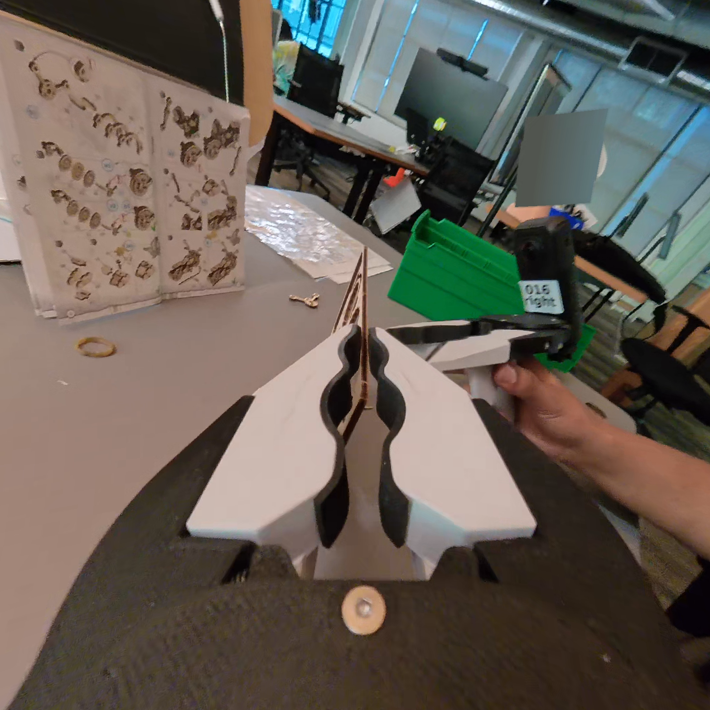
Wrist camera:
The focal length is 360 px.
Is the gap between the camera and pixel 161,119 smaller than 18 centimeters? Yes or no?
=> no
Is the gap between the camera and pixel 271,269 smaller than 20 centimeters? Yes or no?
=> no
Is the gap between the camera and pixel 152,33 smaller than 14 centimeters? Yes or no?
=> no
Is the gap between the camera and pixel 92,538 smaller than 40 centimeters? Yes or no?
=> yes
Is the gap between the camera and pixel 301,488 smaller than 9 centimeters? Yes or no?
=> yes
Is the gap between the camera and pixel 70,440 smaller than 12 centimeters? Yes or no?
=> no
